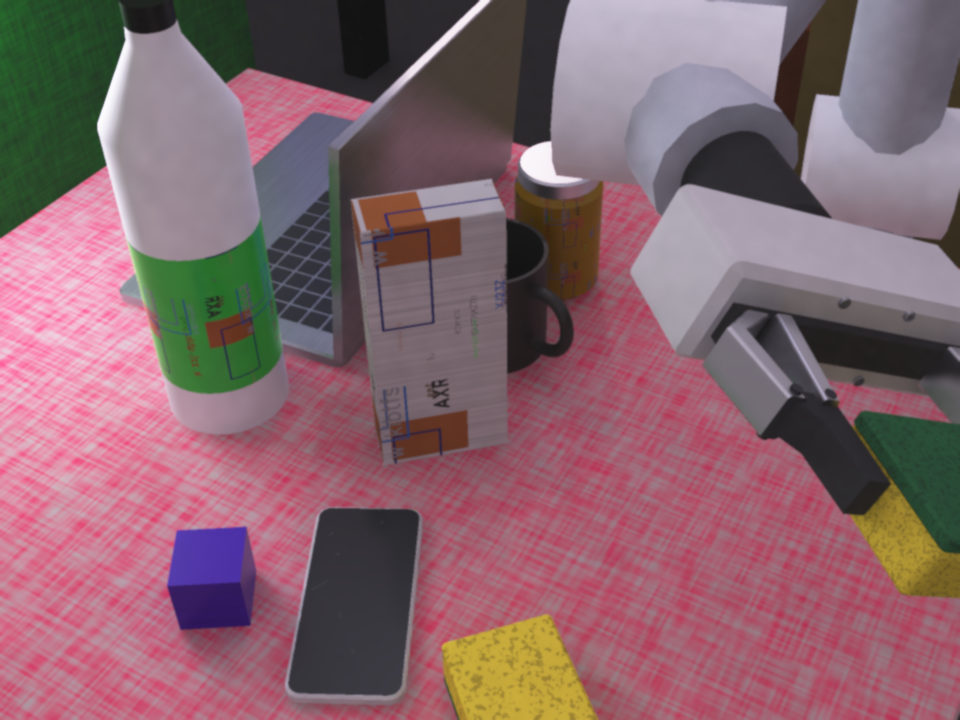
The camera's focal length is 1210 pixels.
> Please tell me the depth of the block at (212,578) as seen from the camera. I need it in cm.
71.5 cm
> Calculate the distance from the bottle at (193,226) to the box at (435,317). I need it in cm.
16.0 cm
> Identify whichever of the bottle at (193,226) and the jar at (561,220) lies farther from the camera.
the jar
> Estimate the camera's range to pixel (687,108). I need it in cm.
53.6 cm
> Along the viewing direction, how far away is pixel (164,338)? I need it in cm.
81.7 cm
